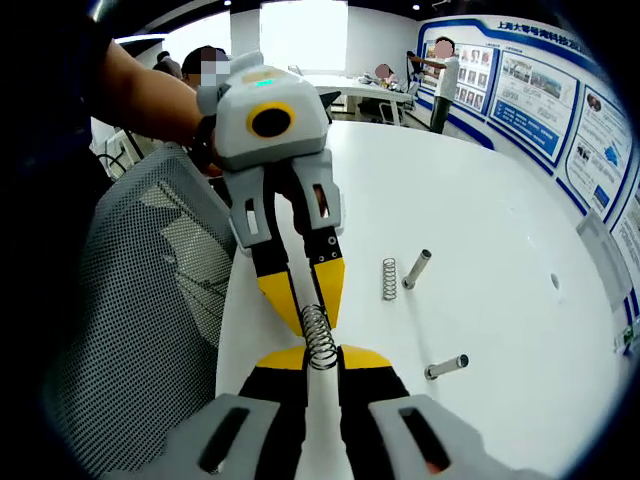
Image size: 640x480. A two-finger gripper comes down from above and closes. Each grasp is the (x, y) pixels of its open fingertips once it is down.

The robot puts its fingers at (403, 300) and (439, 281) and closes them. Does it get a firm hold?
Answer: No

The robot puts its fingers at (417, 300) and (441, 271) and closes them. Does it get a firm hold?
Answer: No

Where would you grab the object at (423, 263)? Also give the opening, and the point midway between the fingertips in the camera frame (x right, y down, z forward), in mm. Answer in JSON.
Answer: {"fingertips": [[402, 259], [430, 282]], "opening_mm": 41, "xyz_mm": [102, 26, 216]}

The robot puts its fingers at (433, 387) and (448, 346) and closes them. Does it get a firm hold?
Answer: Yes

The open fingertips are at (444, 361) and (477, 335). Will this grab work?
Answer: No

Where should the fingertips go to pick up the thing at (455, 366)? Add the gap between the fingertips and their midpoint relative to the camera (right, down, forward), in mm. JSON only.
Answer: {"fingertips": [[424, 384], [462, 352]], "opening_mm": 53, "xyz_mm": [110, 110, 146]}

